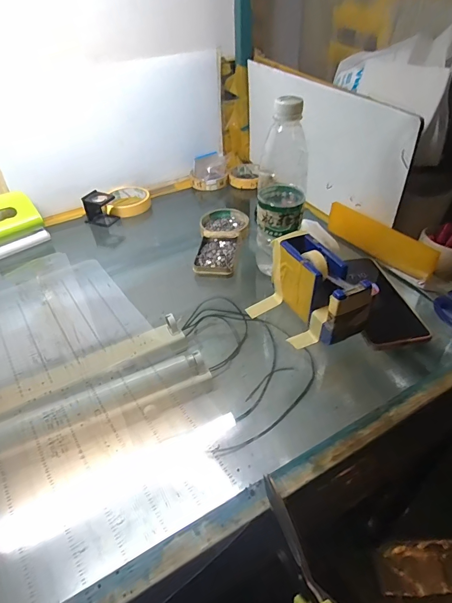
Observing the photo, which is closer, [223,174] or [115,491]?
[115,491]

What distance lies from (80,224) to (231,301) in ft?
1.062

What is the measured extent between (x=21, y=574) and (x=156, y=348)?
0.777 ft

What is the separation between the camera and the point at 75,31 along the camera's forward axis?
2.517 feet

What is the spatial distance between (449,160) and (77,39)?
0.766m

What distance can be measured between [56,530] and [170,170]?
2.451 ft

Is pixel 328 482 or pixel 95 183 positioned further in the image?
pixel 328 482

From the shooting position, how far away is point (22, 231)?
63.9 cm

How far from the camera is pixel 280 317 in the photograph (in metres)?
0.653

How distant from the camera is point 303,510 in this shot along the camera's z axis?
1.006 m

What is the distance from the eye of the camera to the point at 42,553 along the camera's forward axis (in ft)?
0.941

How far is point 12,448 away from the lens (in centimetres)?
35.1

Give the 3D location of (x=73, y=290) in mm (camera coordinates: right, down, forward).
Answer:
(-221, -16, 536)

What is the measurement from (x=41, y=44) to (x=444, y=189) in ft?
2.673

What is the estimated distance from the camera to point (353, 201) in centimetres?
60.9

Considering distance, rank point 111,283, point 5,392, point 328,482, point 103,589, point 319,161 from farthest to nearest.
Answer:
1. point 328,482
2. point 319,161
3. point 111,283
4. point 5,392
5. point 103,589

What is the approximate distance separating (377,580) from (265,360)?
0.755 metres

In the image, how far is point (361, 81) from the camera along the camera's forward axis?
0.608 metres

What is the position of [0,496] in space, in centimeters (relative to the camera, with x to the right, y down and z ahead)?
(-19.4, 16.8, 31.8)

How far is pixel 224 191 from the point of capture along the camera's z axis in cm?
81.1

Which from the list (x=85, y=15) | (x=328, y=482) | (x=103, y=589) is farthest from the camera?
(x=328, y=482)

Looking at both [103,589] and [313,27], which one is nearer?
[103,589]

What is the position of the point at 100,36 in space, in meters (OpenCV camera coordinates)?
(-0.266, -0.561, 0.783)
